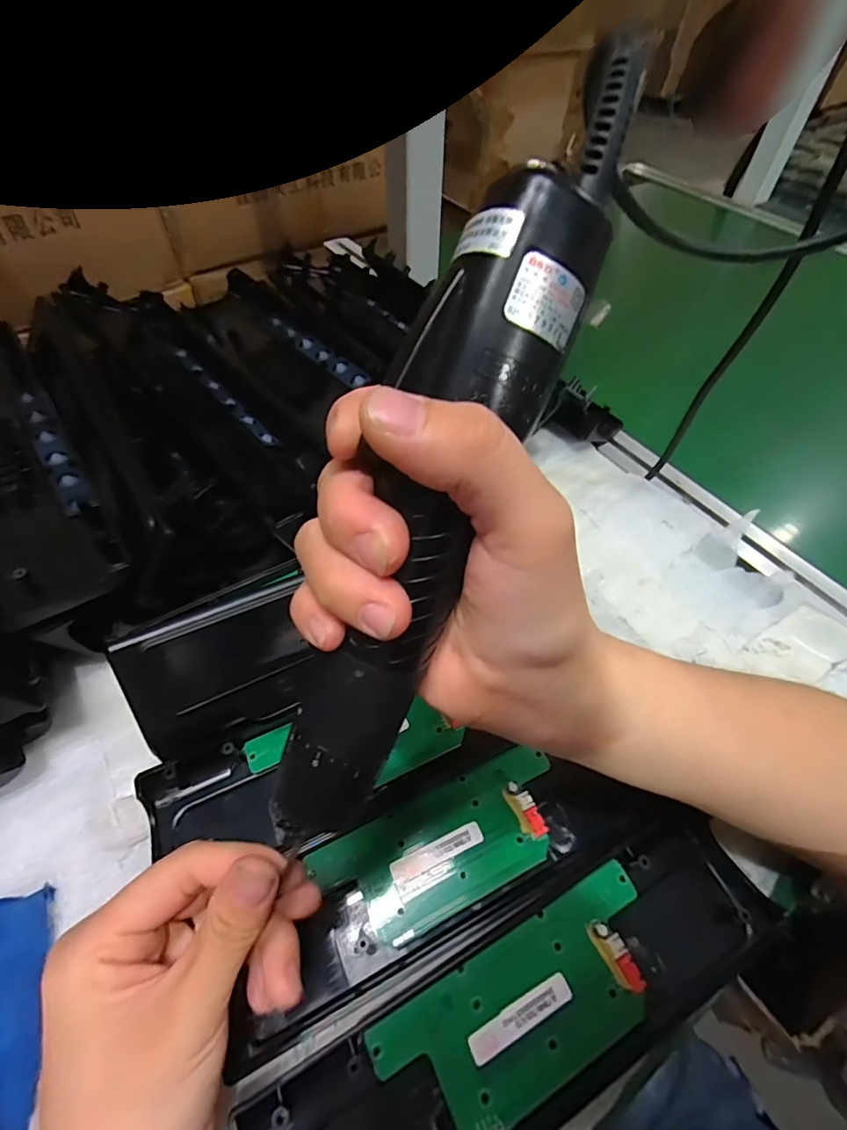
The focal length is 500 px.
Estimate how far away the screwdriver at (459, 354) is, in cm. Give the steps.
Edge pixels: (634, 35), (275, 831)
Real size across the line of sight ≈ 24.9 cm
Size in the image = √((634 - 275)² + (831 - 35)²) = 873 px
Distance from the camera = focal length × real size / size in the image = 500 × 24.9 / 873 = 14.3 cm
